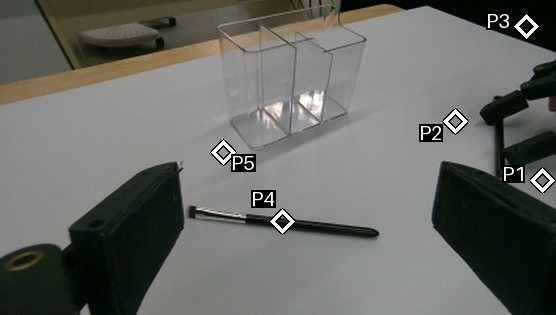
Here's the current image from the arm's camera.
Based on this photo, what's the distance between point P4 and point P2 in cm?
24.2
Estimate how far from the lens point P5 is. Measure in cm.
27.7
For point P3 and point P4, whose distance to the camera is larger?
point P3
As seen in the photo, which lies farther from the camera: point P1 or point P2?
point P2
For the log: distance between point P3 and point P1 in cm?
100.3
